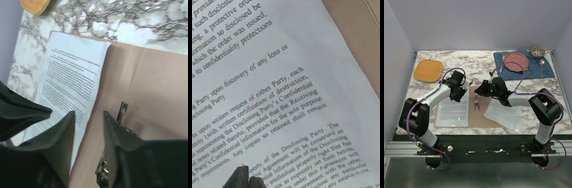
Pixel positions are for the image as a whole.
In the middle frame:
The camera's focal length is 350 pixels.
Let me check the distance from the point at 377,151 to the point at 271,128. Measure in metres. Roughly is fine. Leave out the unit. 0.06
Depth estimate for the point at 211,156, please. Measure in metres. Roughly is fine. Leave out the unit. 0.19
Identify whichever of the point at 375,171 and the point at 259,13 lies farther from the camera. point at 375,171
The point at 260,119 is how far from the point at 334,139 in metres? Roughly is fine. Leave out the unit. 0.04
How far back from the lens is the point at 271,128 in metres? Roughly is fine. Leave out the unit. 0.18
